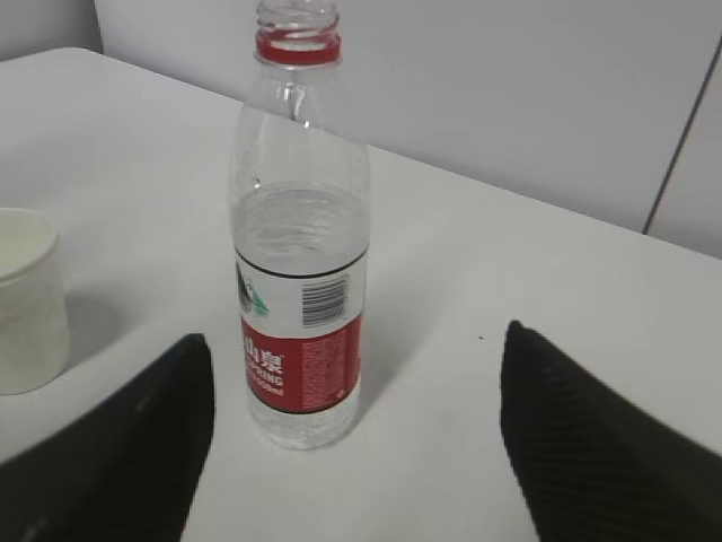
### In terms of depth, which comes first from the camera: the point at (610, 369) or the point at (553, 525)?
point at (553, 525)

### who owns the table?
Can't tell who owns it from a photo.

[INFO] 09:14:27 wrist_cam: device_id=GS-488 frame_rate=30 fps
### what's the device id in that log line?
GS-488

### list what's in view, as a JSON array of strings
["clear plastic bottle with a red and white label", "white cylindrical object", "white table", "two dark gripper fingers"]

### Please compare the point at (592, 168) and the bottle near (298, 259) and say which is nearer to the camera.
bottle near (298, 259)

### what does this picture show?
An uncapped, partly filled clear bottle with a red and white label stands on a white table, with a white cylindrical object at the left edge and two dark, blurry gripper fingers in the foreground.

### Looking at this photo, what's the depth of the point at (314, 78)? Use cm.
20

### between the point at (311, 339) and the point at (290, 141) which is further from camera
point at (311, 339)

